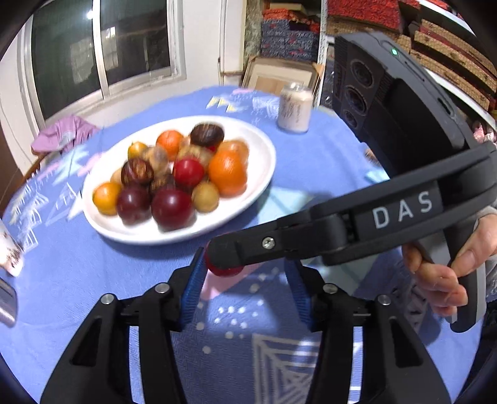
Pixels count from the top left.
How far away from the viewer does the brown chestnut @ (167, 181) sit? The estimated depth of the brown chestnut @ (167, 181) from the camera is 19.1 cm.
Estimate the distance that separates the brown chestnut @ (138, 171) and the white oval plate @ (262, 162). In the real scene, the brown chestnut @ (138, 171) and the white oval plate @ (262, 162) are separated by 14.9 cm, point to point.
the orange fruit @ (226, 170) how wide For the orange fruit @ (226, 170), the width is 3.8 cm.
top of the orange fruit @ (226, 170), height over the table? The top of the orange fruit @ (226, 170) is 4.9 cm above the table.
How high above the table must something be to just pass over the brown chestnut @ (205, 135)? Measured up from the table, the highest point of the brown chestnut @ (205, 135) is at 6.1 cm.
